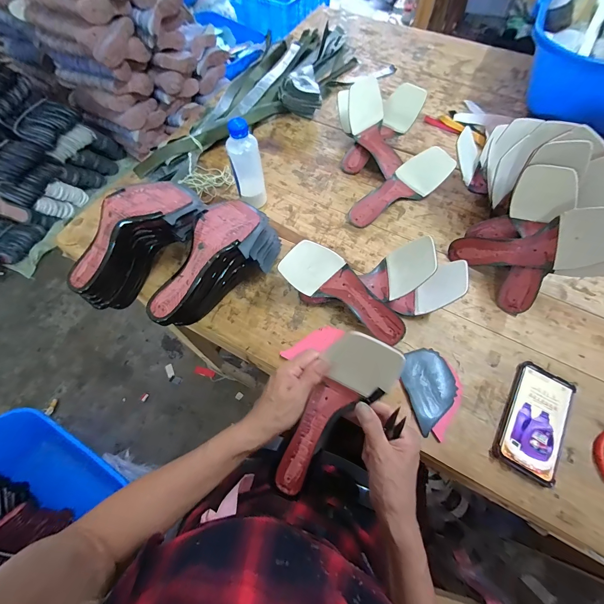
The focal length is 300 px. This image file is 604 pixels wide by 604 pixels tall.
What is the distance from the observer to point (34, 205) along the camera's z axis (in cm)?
137.3

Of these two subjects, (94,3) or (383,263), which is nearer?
(383,263)

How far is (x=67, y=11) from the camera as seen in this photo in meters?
1.172

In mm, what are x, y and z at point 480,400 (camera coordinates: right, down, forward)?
(280, 155, 464)

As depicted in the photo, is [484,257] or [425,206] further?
[425,206]

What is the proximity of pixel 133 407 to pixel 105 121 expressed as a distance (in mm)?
1437

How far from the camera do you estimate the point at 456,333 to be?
0.513 m

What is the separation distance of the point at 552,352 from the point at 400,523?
1.305 ft

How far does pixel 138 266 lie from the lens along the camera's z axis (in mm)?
529

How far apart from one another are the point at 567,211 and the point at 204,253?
0.560 meters

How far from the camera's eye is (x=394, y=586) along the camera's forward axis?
0.310m

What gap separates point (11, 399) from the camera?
1.082 m

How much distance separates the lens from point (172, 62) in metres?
1.506

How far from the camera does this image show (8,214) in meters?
1.345

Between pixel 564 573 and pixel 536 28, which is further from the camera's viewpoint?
pixel 564 573

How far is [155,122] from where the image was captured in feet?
5.297

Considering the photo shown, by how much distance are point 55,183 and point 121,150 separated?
0.366m

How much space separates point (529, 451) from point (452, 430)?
10.1cm

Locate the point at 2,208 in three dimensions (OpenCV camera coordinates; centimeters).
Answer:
(-135.6, -42.6, 133.9)

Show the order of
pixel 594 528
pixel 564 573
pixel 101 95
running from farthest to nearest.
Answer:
pixel 101 95
pixel 564 573
pixel 594 528

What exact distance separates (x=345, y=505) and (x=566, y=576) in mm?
853

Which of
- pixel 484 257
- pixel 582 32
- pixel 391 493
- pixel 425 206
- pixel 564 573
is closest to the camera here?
pixel 391 493

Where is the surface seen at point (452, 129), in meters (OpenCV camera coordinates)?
(0.388, -0.446, 0.763)
